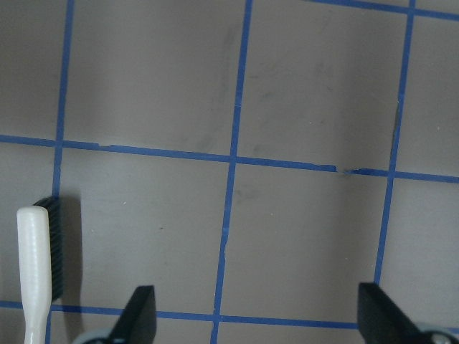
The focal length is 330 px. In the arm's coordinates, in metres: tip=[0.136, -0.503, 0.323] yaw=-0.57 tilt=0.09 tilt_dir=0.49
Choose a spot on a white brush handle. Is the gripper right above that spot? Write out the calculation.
White brush handle: pixel (32, 218)
Where the gripper would land: (230, 209)
Error right in the picture ≈ -0.249 m
Error up in the picture ≈ 0.003 m
Picture right, in the arm's axes = (cos(yaw), sin(yaw)) = (cos(-0.57), sin(-0.57)) = (0.842, -0.540)
Picture up, in the arm's axes = (-sin(yaw), cos(yaw)) = (0.540, 0.842)
Move = error right × picture right + error up × picture up = -0.249 × (0.842, -0.540) + 0.003 × (0.540, 0.842) = (-0.208, 0.137) m
New position = tip + move = (0.136, -0.503) + (-0.208, 0.137) = (-0.072, -0.366) m
Length of the move = √((-0.208)² + 0.137²) = 0.249 m
Lined up (within 0.02 m)? 0.249 ≥ 0.02, so no
